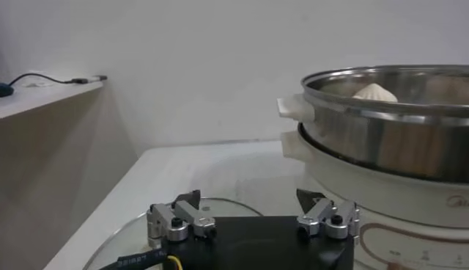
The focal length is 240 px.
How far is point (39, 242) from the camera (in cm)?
88.4
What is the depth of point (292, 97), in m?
0.358
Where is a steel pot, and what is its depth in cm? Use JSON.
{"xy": [404, 138], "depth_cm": 22.3}
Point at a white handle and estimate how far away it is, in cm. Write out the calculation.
Position in the image: (295, 108)
Endpoints: (278, 107), (313, 107)
Apparent span = 313 - 278 = 35 px
Physical span ≈ 4.8 cm
Distance = focal length × physical span / apparent span = 240 × 4.8 / 35 = 32.9 cm
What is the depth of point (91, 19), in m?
0.611
